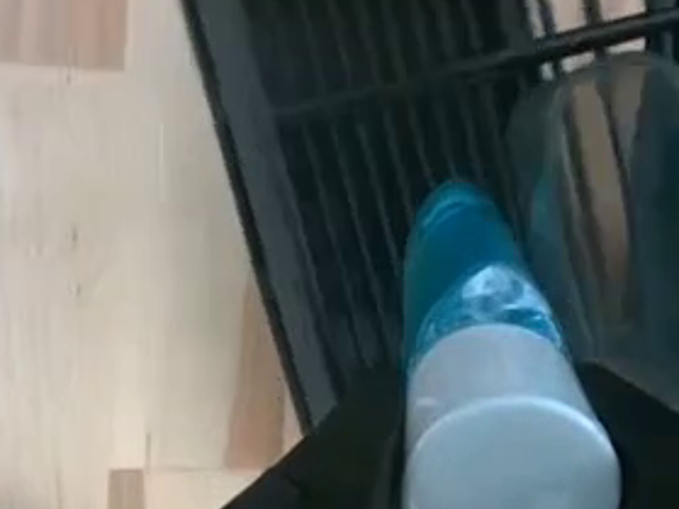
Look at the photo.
how far apart the teal tube near (495,398) and the surface at (242,463)
(in mm)

It's about 145 millimetres.

How far does the teal tube near (495,398) lie from the point of view of this shot (mm)?

78 millimetres.

How far away from the viewer does the surface at (142,466) sit (mm)?

Roughly 208 millimetres from the viewpoint.

What depth does the camera see the surface at (242,463) at (mm)?

The surface at (242,463) sits about 211 millimetres away.

